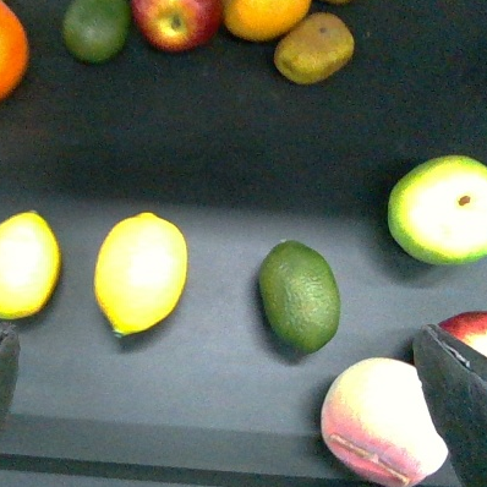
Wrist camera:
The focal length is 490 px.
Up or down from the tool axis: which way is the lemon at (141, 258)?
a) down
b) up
a)
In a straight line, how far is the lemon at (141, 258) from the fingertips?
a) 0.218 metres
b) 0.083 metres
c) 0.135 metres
a)
